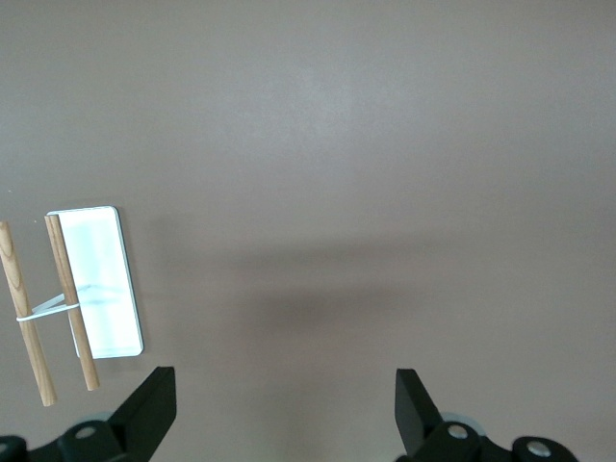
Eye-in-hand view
| the spot at pixel 225,130 distance from lens (centimetres) | 53 |
| d(the spot at pixel 477,440, the spot at pixel 292,114) (centimetres) | 48 |
| larger camera distance the spot at pixel 508,431 or the spot at pixel 477,440 | spot at pixel 508,431 |
| the spot at pixel 601,370 depth (centimetres) | 57 |
